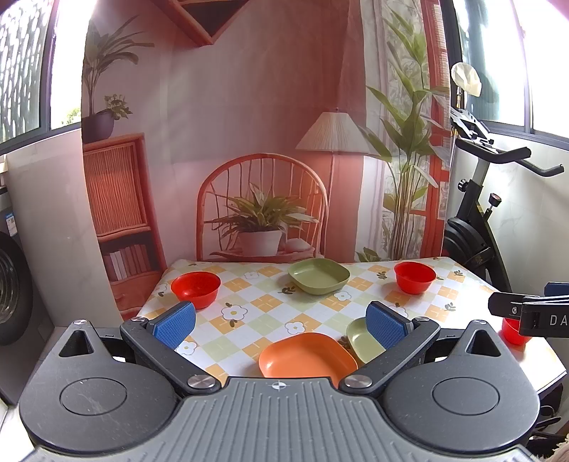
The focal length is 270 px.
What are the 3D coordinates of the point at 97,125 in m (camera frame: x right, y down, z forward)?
(-0.519, -0.328, 0.577)

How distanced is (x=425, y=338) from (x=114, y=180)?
81.8cm

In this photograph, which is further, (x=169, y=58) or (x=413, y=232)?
(x=413, y=232)

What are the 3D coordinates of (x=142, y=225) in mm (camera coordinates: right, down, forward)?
(-426, -47, 751)

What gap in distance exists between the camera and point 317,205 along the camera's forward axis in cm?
84.0

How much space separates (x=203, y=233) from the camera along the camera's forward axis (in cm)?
81.4

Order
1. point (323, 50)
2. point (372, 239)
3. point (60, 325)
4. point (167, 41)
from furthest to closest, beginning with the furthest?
point (60, 325), point (372, 239), point (323, 50), point (167, 41)

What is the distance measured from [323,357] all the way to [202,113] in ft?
2.164

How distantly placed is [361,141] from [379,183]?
16.0 cm

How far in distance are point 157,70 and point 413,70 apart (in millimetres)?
816

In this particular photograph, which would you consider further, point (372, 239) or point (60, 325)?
point (60, 325)

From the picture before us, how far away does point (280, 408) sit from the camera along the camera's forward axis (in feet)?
0.163

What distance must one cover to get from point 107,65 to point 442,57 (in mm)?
1135

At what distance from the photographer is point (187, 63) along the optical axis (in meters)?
0.578

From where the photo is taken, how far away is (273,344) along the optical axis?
0.440 meters

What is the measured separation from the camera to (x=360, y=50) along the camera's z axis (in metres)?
0.646

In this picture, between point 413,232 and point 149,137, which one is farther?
point 413,232

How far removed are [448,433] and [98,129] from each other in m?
0.855

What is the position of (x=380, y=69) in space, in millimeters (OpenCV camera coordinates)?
(325, -550, 681)

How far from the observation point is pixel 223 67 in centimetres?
60.4

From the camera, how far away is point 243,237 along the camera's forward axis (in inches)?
33.53

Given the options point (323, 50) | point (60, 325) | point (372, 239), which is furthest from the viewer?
point (60, 325)

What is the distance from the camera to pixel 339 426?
4.3 cm
